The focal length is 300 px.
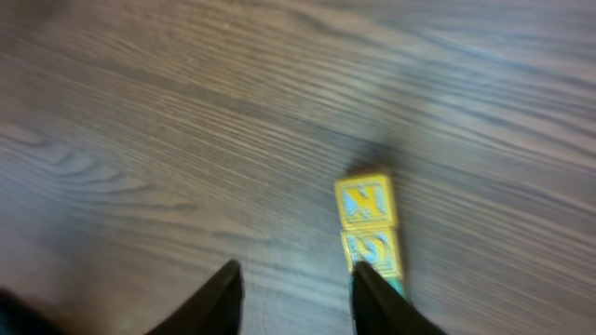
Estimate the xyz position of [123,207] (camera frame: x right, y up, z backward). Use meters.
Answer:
(-0.158, -0.037, -0.275)

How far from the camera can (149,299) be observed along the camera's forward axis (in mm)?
282

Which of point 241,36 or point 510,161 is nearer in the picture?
point 510,161

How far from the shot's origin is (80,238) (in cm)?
30.0

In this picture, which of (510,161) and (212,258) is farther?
(212,258)

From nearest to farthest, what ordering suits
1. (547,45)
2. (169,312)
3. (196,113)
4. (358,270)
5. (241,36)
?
(358,270) < (547,45) < (241,36) < (196,113) < (169,312)

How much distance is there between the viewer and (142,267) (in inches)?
10.95

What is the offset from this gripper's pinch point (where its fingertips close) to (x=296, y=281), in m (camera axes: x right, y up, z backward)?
(0.001, -0.052, -0.133)

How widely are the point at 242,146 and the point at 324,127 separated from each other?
0.06 meters

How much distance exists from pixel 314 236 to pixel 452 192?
0.10 metres

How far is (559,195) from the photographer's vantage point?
0.546ft

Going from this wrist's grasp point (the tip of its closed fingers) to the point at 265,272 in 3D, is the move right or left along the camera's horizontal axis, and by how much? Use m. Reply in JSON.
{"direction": "left", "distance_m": 0.023}

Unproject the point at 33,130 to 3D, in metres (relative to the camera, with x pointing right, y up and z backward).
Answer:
(-0.262, 0.036, -0.299)

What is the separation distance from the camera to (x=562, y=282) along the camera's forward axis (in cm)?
17.2

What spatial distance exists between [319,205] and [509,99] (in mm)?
130

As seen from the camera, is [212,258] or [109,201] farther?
[109,201]

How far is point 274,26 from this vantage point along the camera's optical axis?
0.20 m

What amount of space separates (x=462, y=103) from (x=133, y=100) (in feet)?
0.81

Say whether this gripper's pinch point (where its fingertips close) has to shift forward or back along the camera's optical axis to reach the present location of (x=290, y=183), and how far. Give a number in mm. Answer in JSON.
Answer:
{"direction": "forward", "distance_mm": 123}

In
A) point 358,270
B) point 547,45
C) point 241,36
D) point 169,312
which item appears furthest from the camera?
point 169,312

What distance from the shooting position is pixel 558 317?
175 mm

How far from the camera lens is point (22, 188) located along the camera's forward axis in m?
0.32

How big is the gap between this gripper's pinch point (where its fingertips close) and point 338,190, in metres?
0.09

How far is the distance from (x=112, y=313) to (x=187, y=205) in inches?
6.24

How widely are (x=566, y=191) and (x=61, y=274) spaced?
17.29 inches

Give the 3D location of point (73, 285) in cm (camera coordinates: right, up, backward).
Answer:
(-23.5, -12.5, -31.5)

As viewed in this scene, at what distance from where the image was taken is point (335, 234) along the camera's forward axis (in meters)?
0.21
